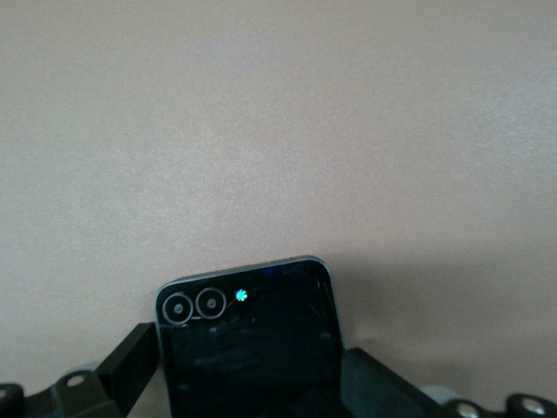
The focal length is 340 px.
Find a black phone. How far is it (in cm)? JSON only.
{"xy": [250, 340], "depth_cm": 13.7}
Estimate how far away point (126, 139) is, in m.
0.16
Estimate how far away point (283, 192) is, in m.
0.15
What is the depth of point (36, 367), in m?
0.15
